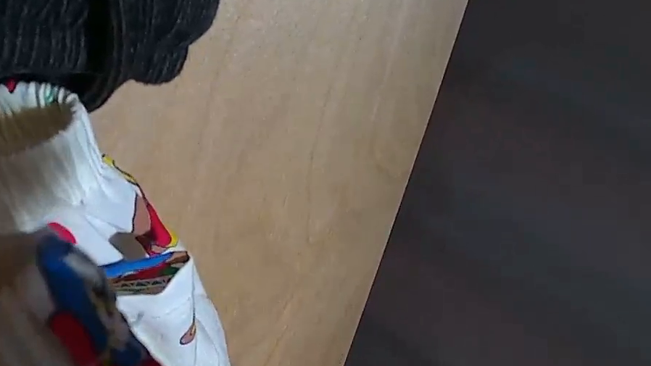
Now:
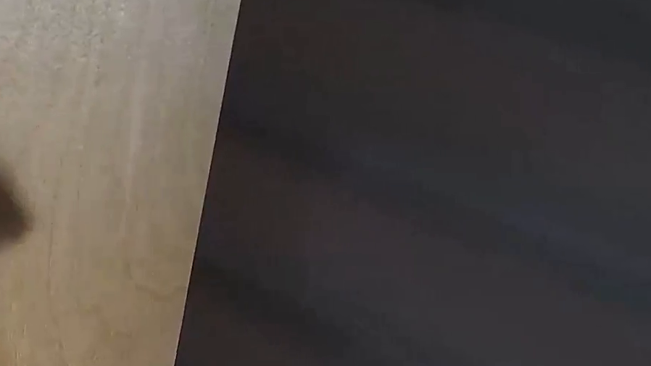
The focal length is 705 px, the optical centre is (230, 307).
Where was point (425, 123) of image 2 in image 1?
[580, 34]
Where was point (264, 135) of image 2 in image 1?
hidden
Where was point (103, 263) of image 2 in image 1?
[355, 139]
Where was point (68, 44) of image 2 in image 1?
out of view
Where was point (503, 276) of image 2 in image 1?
out of view
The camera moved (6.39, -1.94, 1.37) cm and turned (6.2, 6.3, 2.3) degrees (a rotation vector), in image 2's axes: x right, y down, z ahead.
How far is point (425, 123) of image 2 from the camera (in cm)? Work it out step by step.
In image 1: (580, 34)
Lens distortion: too large to triangulate
Estimated depth ≈ 75.6 cm
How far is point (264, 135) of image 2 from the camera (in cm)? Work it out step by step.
In image 1: hidden, so can't triangulate
Estimated depth ≈ 89.6 cm
